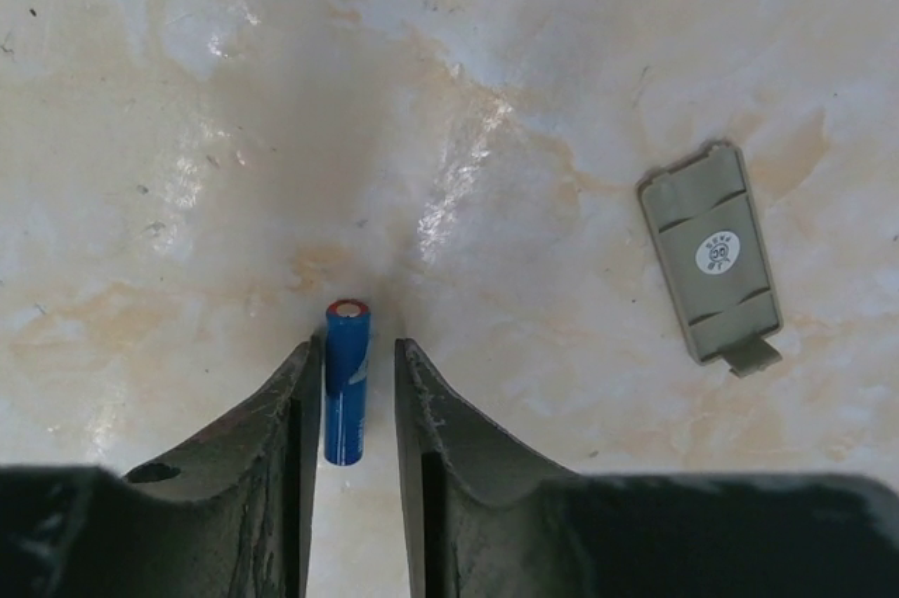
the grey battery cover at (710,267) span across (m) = 0.025
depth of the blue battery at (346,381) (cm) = 14.7
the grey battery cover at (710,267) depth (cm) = 14.8
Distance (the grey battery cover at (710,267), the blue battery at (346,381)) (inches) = 3.7
